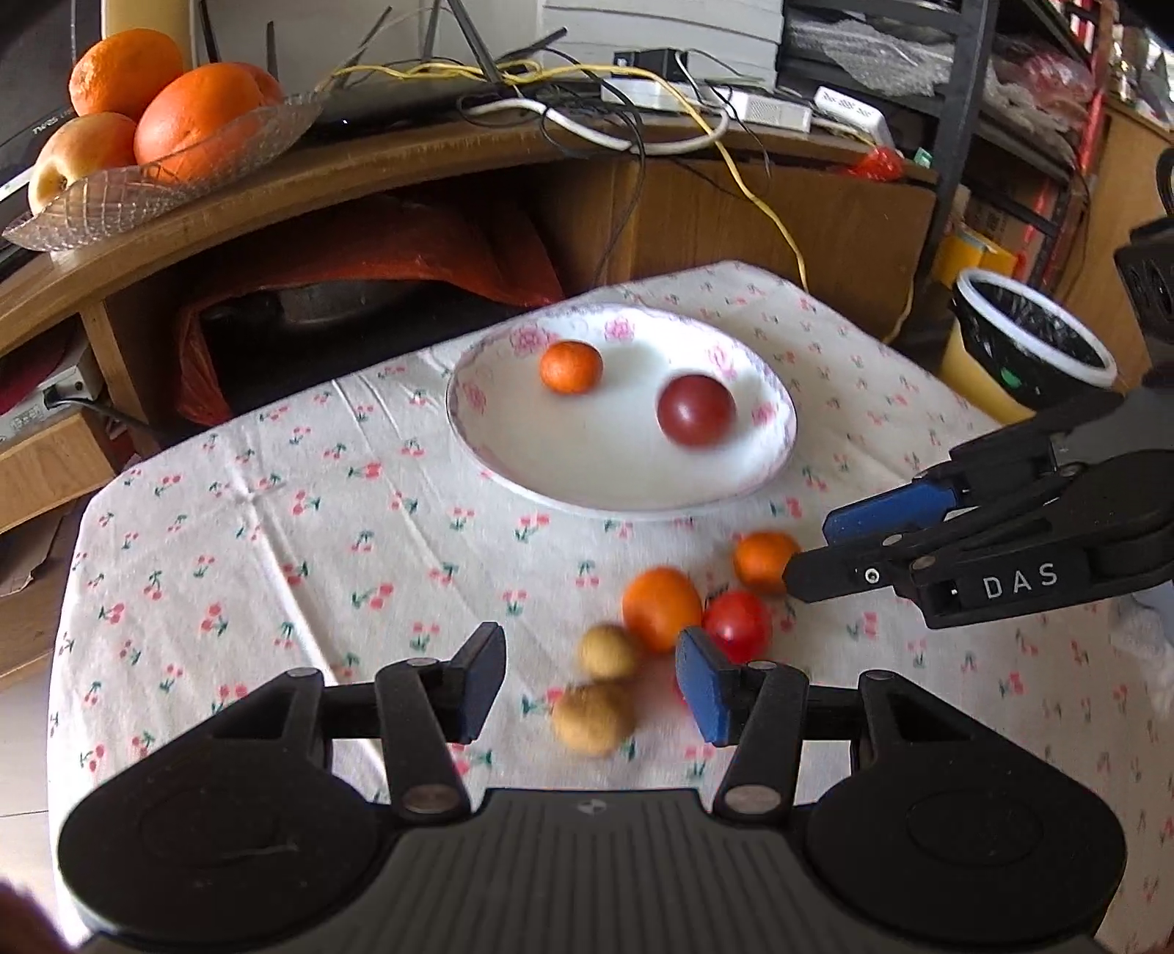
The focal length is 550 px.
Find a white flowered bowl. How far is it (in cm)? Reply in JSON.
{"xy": [764, 470], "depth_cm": 24.3}
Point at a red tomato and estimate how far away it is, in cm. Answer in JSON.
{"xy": [738, 626], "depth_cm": 19.8}
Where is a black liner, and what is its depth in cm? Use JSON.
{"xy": [1005, 363], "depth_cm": 48.7}
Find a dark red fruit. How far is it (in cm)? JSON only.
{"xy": [695, 409], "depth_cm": 26.2}
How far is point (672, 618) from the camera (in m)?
0.200
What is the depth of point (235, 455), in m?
0.263
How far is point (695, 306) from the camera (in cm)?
39.8
